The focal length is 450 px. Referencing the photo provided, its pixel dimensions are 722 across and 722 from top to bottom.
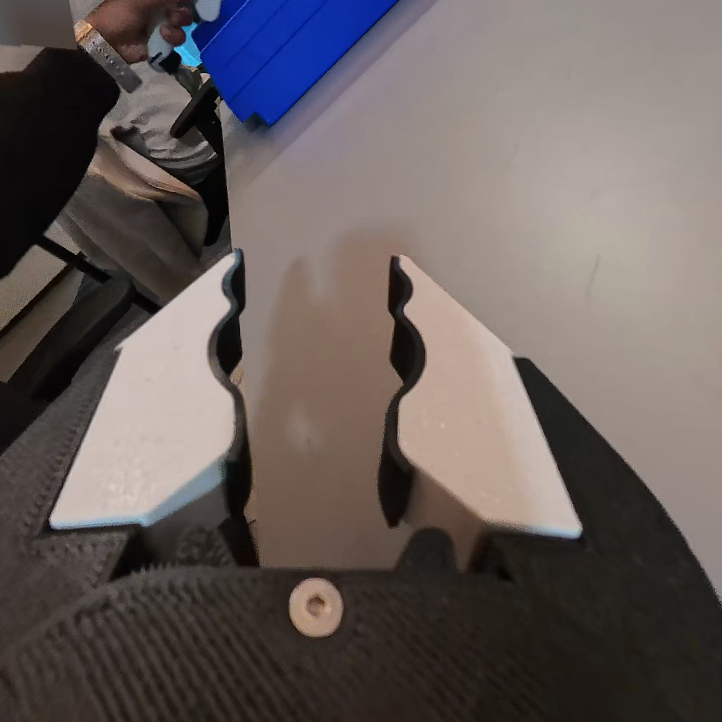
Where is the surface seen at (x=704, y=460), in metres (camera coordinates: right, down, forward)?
(0.091, 0.024, 0.135)

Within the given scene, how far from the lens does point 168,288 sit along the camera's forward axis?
1.088m

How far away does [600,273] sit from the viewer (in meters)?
0.174

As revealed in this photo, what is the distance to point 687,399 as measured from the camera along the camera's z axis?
14.3 centimetres

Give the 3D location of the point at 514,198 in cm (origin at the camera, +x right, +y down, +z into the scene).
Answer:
(7.2, -8.0, 21.4)

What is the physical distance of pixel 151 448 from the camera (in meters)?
0.072

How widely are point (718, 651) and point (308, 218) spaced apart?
0.997ft

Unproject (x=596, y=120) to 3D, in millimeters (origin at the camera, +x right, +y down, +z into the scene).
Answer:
(109, -114, 206)

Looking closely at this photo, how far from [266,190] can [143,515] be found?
372 mm

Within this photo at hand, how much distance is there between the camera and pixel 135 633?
51 mm

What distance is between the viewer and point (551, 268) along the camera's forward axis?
18.7 cm

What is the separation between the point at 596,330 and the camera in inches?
6.54

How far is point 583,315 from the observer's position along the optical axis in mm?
171

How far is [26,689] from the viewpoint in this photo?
4.6 centimetres

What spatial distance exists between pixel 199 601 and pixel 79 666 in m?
0.012

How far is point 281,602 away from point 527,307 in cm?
15.8
